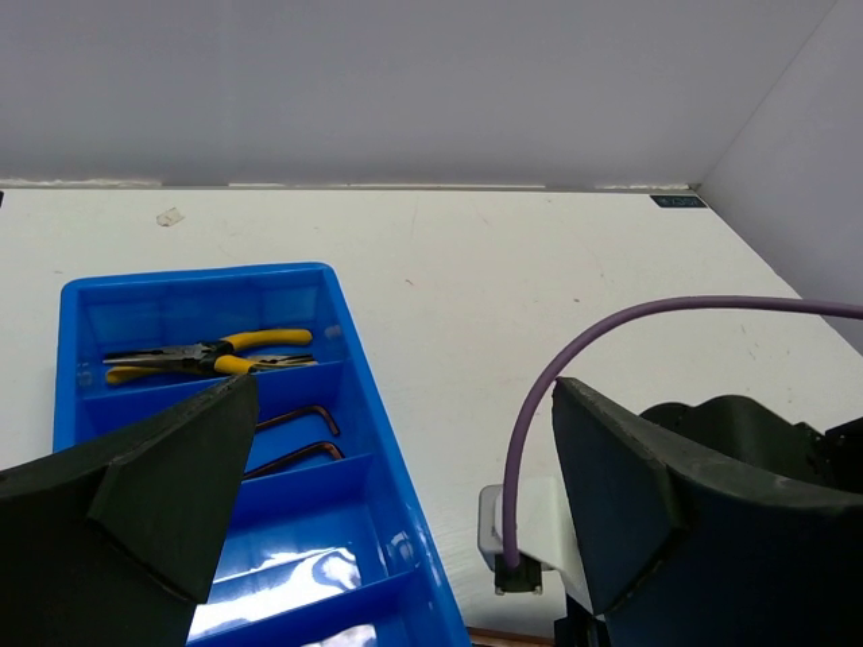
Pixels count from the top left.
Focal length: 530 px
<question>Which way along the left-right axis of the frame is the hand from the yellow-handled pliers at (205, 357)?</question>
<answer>right</answer>
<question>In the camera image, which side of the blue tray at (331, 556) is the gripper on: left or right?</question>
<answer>right</answer>
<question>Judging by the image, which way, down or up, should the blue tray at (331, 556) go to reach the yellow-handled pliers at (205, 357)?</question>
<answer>up</answer>
